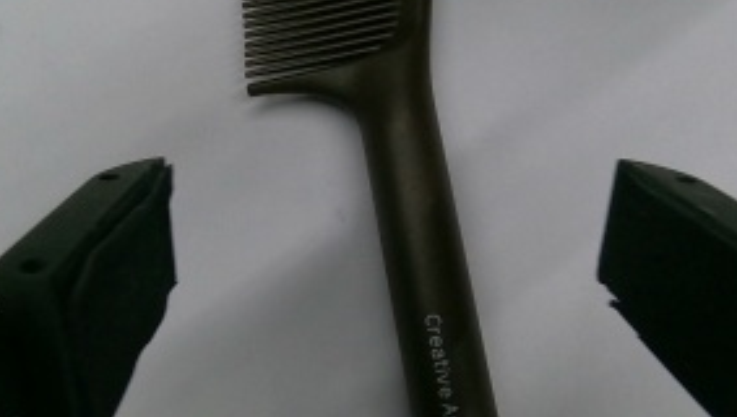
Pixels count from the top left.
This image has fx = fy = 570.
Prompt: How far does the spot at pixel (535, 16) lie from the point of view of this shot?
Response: I'd estimate 0.147 m.

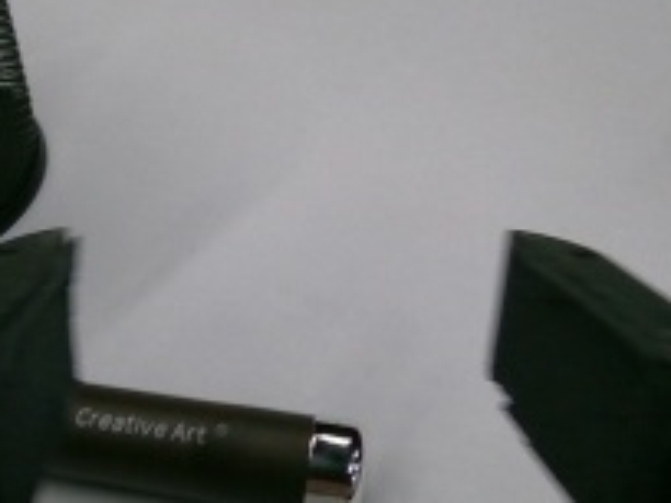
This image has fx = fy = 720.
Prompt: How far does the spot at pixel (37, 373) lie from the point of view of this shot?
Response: I'd estimate 0.078 m.

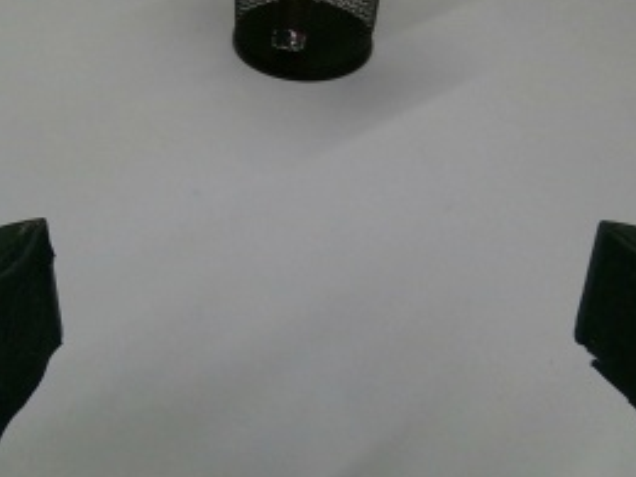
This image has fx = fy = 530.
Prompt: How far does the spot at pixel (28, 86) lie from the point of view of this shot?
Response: I'd estimate 0.266 m.

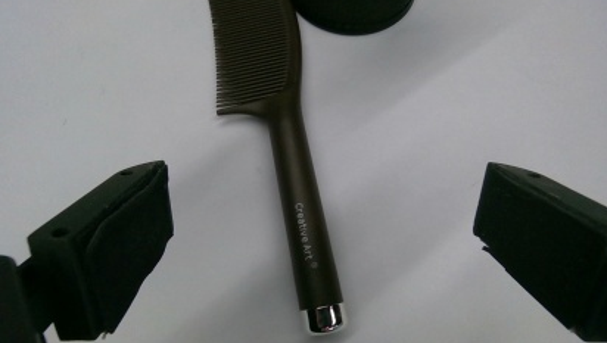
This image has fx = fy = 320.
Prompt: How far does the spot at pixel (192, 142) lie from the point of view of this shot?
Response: I'd estimate 0.171 m.

